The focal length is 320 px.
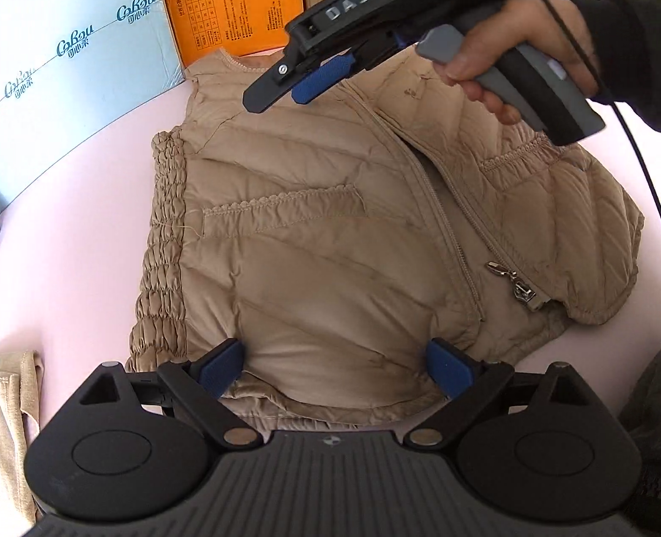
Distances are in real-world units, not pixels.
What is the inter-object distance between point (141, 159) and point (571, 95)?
36.0 centimetres

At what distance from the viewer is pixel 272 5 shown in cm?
33.9

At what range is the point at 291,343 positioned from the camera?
139 millimetres

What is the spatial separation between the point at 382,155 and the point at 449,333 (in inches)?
4.92

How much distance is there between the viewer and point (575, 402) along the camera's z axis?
65mm

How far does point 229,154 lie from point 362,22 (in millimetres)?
141

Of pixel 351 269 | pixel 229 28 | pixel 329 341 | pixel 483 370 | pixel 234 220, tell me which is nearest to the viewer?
pixel 483 370

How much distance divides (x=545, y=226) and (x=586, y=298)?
5.4 cm

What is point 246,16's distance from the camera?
0.34 m

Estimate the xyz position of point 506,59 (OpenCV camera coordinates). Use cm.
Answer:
(10.0, -11.9, 13.0)

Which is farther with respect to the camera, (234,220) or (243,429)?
(234,220)

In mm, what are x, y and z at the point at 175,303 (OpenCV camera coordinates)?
(-81, 18, 151)

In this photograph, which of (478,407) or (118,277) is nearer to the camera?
(478,407)

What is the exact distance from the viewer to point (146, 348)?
135mm

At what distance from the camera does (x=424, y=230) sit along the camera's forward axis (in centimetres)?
17.5

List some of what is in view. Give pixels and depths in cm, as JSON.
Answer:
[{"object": "pink table", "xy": [79, 230], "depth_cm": 21.8}, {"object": "quilted vest", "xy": [315, 255], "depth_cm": 16.4}]

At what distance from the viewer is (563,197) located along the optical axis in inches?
6.94

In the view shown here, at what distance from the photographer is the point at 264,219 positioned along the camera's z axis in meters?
0.18
